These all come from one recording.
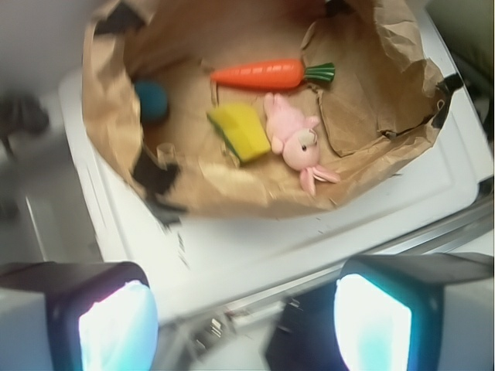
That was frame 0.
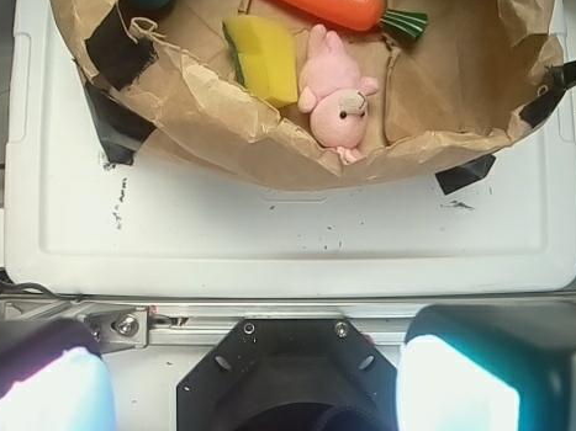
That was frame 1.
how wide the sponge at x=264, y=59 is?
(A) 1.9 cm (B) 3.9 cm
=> (B) 3.9 cm
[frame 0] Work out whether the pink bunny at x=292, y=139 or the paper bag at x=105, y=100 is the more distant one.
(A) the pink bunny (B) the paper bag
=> (A) the pink bunny
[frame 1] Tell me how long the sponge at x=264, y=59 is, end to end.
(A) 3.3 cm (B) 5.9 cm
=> (B) 5.9 cm
